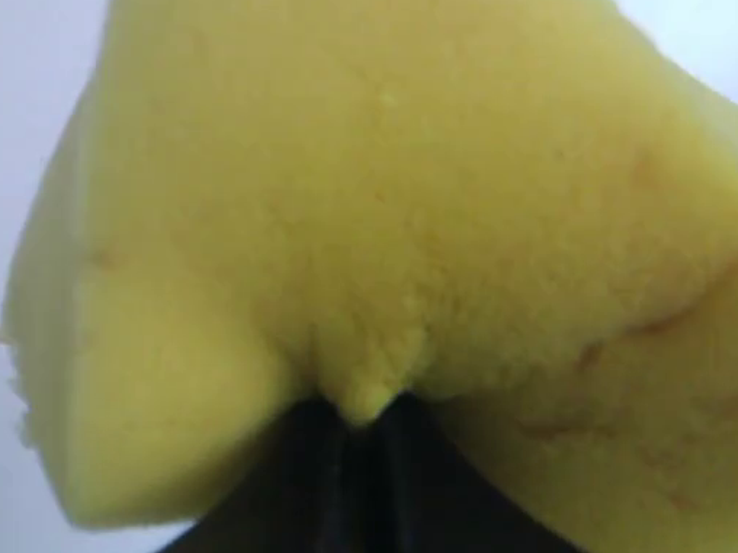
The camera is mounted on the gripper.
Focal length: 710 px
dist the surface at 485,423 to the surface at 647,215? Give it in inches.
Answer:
1.5 inches
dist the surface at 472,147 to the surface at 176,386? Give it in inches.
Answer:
2.1 inches
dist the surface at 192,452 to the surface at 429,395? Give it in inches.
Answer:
1.4 inches
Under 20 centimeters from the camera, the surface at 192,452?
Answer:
yes
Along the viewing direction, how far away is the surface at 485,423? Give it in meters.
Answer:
0.106 meters
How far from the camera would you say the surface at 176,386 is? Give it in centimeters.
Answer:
10.4 centimeters
